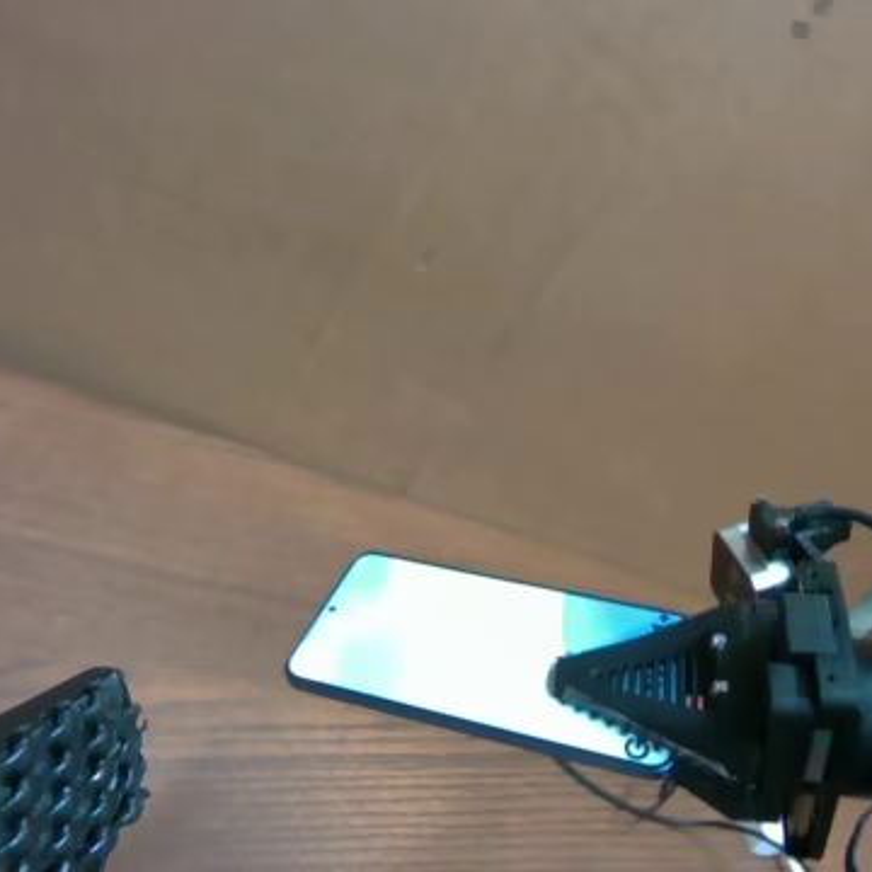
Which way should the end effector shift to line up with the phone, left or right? left
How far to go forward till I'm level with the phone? approx. 7.2 inches
